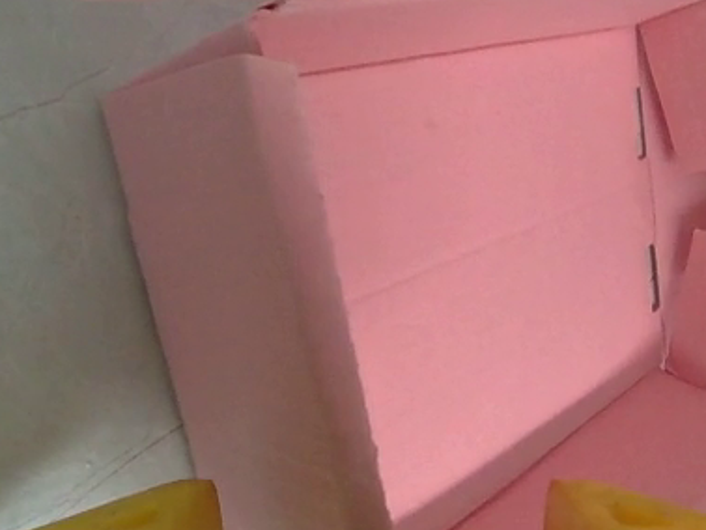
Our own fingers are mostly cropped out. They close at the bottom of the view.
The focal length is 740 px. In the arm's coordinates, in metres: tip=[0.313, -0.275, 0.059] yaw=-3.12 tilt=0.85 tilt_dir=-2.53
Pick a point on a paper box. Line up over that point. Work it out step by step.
Paper box: pixel (499, 260)
Going straight down, the gripper lands at: (382, 520)
Offset right in the image ≈ 0.071 m
Offset up in the image ≈ 0.029 m
Image right, in the arm's axes = (cos(yaw), sin(yaw)) = (cos(-3.12), sin(-3.12)) = (-1.000, -0.022)
Image up, in the arm's axes = (-sin(yaw), cos(yaw)) = (0.022, -1.000)
Move = offset right × image right + offset up × image up = 0.071 × (-1.000, -0.022) + 0.029 × (0.022, -1.000) = (-0.070, -0.031) m
Target = tip + move = (0.313, -0.275) + (-0.070, -0.031) = (0.243, -0.306) m
Length of the move = √((-0.070)² + (-0.031)²) = 0.077 m
Lined up before the move (within 0.02 m)? 0.077 ≥ 0.02, so no
